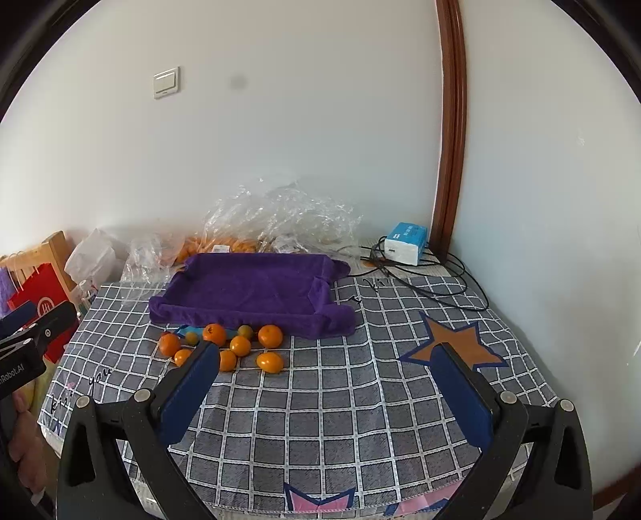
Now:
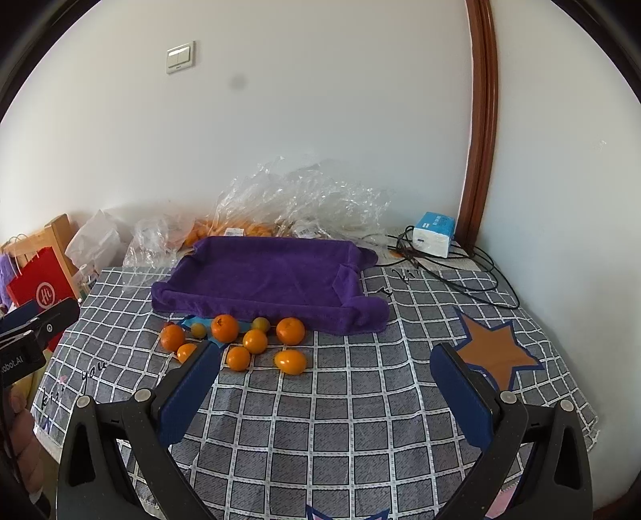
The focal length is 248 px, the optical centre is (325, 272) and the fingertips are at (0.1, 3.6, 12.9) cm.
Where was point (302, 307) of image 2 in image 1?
[280, 315]
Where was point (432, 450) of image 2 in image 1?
[392, 437]
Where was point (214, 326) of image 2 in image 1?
[204, 334]
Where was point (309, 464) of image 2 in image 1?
[285, 447]
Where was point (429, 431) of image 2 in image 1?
[389, 419]
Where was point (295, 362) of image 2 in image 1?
[274, 362]
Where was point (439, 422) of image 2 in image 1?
[399, 412]
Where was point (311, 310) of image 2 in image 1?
[288, 318]
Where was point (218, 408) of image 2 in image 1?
[210, 402]
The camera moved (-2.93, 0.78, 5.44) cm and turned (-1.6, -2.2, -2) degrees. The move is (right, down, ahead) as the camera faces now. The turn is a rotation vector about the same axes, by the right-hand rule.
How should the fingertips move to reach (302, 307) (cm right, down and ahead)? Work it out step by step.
In image 1: (280, 315)
Lens distortion: too large to triangulate
Depth by eye ≈ 34.4 cm
Right of the camera = (x − centre x) × depth / focal length = (302 − 325) × 34.4 / 248 = -3.2 cm
Down from the camera = (y − centre y) × depth / focal length = (307 − 272) × 34.4 / 248 = 4.9 cm
Offset = (right, down, depth) − fingertips = (-3.2, 4.9, 34.4) − (0.1, 3.6, 12.9) = (-3.3, 1.3, 21.5) cm
Between the fingers? no
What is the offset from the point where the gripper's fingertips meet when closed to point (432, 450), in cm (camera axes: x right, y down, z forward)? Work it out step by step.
In image 1: (392, 437)
Lens distortion: too large to triangulate
Depth by eye ≈ 19.5 cm
Right of the camera ≈ 11.5 cm
Down from the camera ≈ 19.1 cm
Offset = (right, down, depth) − fingertips = (11.5, 19.1, 19.5) − (0.1, 3.6, 12.9) = (11.4, 15.5, 6.6) cm
Between the fingers? no
